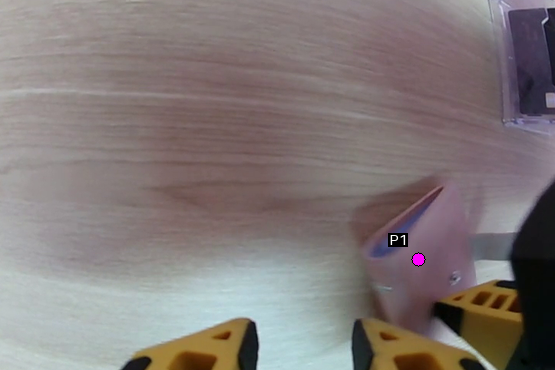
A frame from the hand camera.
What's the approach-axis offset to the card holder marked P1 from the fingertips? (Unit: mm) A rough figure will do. 54 mm.
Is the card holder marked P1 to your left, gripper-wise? No.
